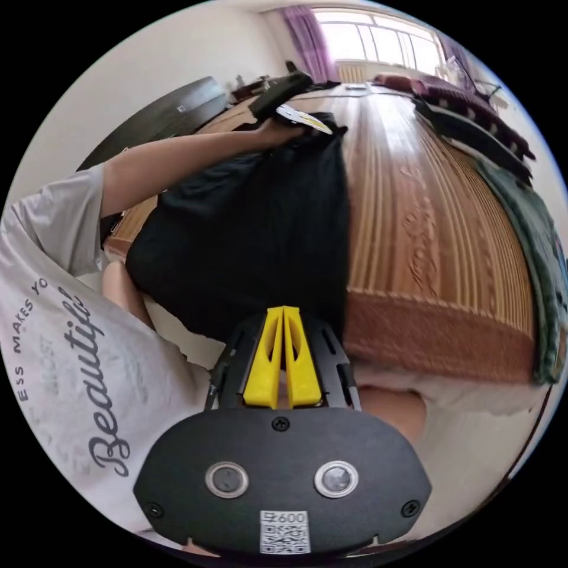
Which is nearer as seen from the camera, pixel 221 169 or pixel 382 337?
pixel 382 337

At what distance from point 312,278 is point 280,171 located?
0.34 m

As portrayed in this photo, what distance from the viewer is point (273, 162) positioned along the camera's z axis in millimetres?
429

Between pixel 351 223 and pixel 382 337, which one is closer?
pixel 382 337

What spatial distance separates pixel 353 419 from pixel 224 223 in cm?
45.0

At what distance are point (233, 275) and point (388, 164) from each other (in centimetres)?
44.1

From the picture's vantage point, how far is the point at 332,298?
0.25 m

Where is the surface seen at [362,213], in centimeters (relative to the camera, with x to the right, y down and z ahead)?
(14.1, -14.1, 26.4)

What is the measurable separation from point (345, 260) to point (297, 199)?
187 mm

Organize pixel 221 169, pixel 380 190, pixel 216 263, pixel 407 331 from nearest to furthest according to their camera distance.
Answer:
pixel 407 331 < pixel 380 190 < pixel 216 263 < pixel 221 169

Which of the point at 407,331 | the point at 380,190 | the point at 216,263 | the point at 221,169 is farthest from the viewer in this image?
the point at 221,169

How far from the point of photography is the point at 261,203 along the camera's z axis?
14.62 inches

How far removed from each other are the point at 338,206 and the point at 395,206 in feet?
0.37

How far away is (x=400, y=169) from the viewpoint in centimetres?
25.4

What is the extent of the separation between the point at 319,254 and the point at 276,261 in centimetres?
8.3

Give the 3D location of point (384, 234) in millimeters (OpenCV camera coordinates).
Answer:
(162, -94, 234)

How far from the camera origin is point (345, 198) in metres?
0.30

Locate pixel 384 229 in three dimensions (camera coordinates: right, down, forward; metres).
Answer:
(0.164, -0.103, 0.235)

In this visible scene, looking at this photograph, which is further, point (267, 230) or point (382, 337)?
point (267, 230)

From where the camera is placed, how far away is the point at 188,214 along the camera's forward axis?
471 millimetres

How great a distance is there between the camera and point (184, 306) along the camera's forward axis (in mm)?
406

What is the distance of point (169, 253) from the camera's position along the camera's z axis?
17.72 inches

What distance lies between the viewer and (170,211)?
1.726 ft
